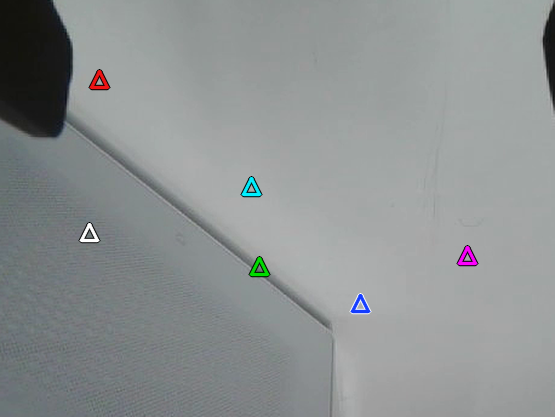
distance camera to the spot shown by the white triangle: 0.426 metres
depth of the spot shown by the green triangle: 0.554 metres
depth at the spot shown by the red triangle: 0.447 metres
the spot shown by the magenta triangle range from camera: 0.533 metres
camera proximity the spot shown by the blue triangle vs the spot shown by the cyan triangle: the spot shown by the cyan triangle
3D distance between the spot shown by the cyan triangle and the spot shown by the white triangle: 0.118 metres
